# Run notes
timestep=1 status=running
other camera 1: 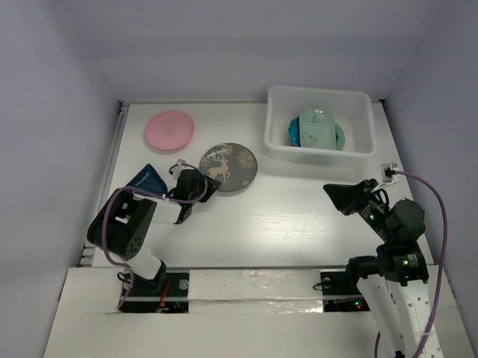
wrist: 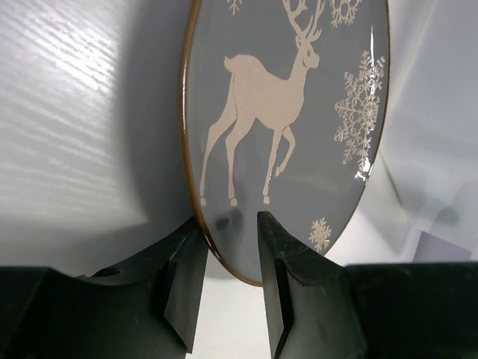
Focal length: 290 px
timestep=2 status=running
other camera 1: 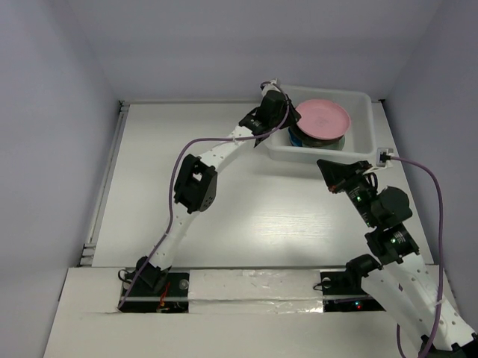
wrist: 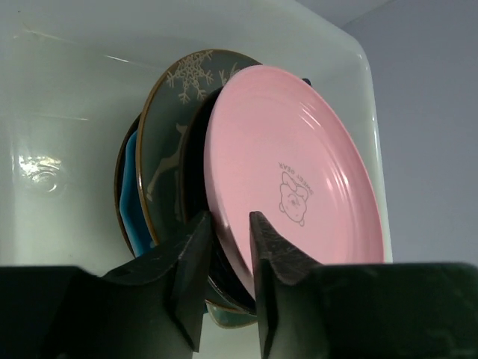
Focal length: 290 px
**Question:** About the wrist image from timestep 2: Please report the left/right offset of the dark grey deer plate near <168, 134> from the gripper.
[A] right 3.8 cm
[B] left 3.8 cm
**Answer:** [B] left 3.8 cm

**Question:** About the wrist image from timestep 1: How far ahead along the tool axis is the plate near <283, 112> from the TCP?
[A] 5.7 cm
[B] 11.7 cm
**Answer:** [A] 5.7 cm

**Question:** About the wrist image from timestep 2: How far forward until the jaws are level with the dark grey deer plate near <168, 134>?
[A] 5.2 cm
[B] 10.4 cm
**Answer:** [A] 5.2 cm

